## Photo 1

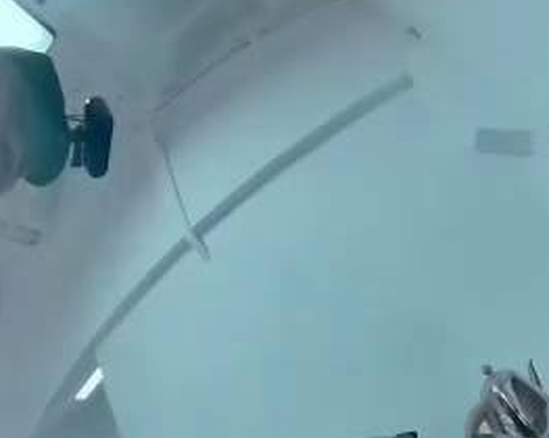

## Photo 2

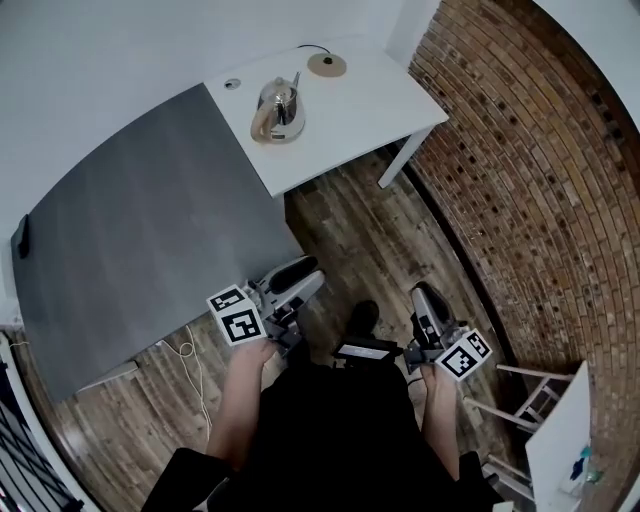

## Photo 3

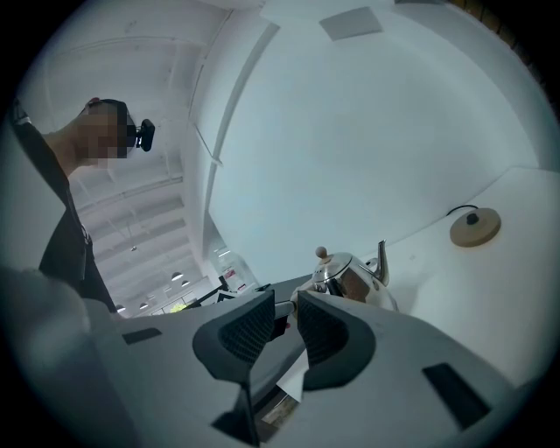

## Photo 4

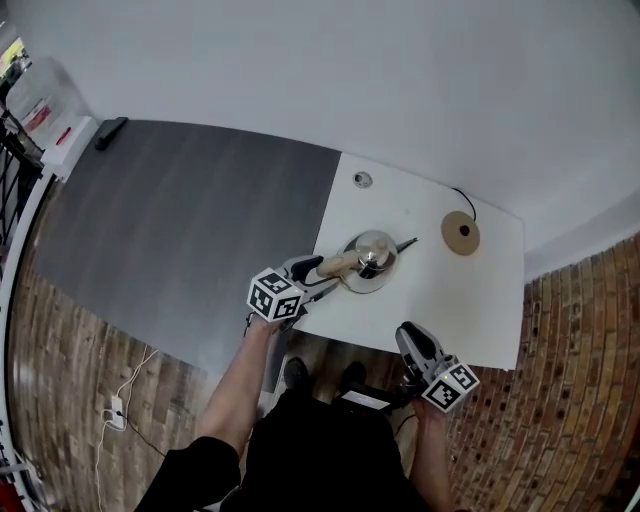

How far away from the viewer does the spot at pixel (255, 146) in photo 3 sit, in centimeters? About 82 cm
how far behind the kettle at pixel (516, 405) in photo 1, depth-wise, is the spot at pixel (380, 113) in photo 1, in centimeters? About 97 cm
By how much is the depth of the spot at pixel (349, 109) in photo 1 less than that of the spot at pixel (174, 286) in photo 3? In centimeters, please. 274 cm
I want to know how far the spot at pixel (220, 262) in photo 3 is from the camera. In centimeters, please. About 143 cm
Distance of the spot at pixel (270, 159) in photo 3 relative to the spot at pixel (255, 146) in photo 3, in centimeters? About 18 cm
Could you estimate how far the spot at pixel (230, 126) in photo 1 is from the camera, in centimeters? About 178 cm
